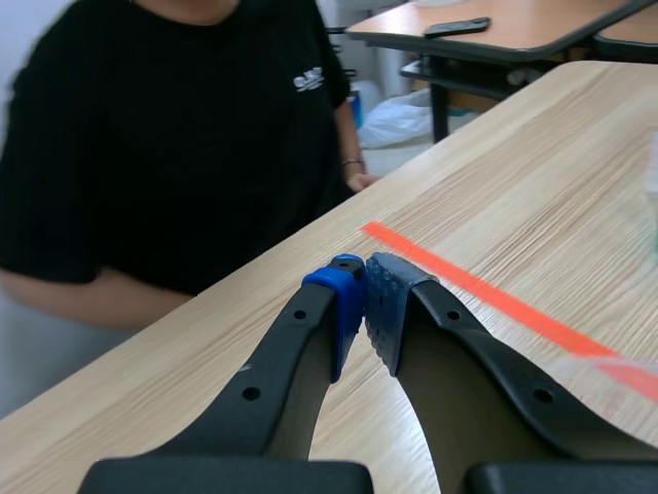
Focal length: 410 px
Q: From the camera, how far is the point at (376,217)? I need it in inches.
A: It's 19.0 in away.
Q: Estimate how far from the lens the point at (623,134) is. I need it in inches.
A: Looks like 19.4 in.
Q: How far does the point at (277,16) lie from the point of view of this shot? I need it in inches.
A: I'd say 21.6 in.
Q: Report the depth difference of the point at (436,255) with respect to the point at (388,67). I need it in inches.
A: I'd say -84.3 in.
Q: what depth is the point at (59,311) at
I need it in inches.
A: It's roughly 21.2 in from the lens.
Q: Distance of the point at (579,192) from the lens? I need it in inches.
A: Depth: 17.0 in.
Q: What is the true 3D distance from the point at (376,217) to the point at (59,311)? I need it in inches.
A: Best guess: 17.3 in.
